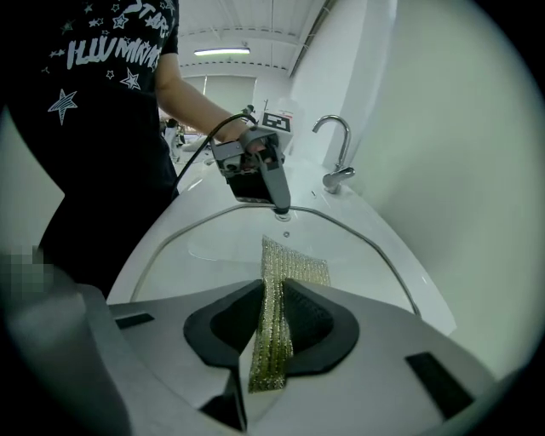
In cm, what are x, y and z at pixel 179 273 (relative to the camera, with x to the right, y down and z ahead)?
(-12.6, 7.6, 14.0)

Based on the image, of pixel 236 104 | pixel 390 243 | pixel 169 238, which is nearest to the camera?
pixel 169 238

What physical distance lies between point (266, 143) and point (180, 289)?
0.831ft

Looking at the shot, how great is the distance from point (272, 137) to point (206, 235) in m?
0.20

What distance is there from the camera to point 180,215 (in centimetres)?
21.7

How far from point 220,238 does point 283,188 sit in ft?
0.43

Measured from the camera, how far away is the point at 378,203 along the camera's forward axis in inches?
17.61

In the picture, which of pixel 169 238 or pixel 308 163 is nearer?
pixel 169 238

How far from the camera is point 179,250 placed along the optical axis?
165 millimetres

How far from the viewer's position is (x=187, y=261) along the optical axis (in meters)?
0.16

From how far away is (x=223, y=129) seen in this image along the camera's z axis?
217mm

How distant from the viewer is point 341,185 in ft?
1.52

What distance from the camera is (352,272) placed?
0.17 meters

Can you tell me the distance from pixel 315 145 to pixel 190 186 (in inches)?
30.97

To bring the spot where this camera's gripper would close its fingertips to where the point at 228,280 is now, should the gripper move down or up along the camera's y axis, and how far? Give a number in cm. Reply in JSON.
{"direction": "down", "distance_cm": 3.2}

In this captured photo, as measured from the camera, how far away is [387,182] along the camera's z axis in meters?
0.41

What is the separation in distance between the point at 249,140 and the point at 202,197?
0.18 meters

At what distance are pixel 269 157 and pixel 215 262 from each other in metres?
0.19

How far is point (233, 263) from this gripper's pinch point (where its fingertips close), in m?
0.09

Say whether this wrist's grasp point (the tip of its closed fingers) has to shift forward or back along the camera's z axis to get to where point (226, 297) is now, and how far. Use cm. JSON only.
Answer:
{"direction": "back", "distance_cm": 3.7}

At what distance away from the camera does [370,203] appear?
1.611 feet

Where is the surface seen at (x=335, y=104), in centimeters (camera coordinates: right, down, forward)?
(33.9, -62.4, 53.7)

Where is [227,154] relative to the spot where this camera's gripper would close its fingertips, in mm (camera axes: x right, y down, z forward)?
(-71, -158, 91)

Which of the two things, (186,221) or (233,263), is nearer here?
(233,263)

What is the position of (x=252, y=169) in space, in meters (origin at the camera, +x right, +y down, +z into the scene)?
(-0.039, -0.085, 0.224)

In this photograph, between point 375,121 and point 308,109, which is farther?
point 308,109

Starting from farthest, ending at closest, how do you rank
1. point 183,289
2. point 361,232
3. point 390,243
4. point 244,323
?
point 361,232, point 390,243, point 183,289, point 244,323
